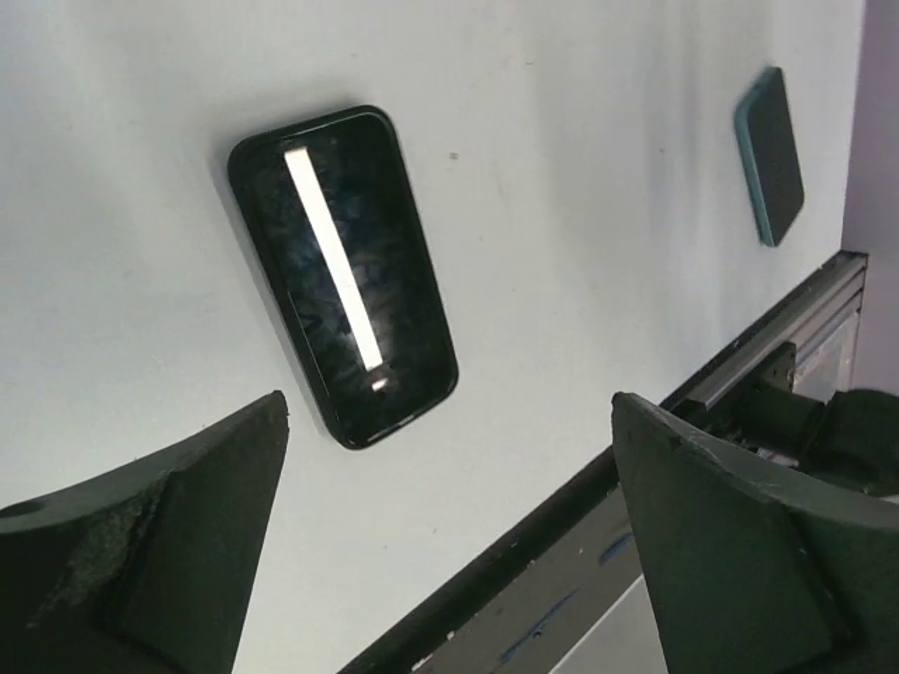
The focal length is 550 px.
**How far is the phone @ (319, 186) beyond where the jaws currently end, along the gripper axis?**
Approx. 11.3 centimetres.

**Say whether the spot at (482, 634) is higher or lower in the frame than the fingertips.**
Lower.

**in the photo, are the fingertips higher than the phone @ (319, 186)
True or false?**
False.

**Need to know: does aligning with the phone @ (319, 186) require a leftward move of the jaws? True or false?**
True.

